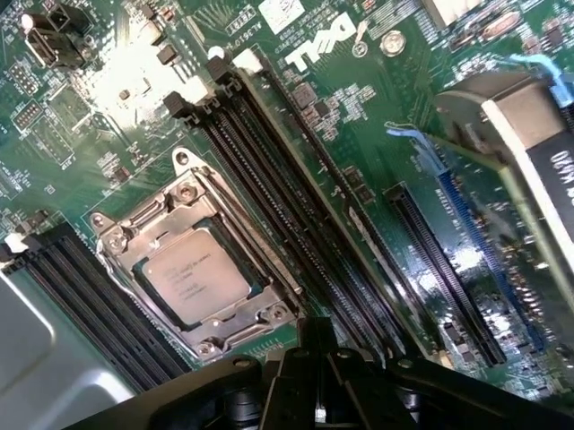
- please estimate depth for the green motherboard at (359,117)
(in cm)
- It's about 13.5 cm away.
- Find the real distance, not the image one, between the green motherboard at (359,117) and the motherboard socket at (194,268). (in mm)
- Roughly 96 mm.
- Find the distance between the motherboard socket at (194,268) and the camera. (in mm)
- Close to 160 mm.
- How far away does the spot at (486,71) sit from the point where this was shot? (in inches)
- Somewhere near 4.8 in.
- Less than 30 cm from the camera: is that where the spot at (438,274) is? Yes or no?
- yes
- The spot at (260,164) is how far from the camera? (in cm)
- I'd estimate 14.1 cm.
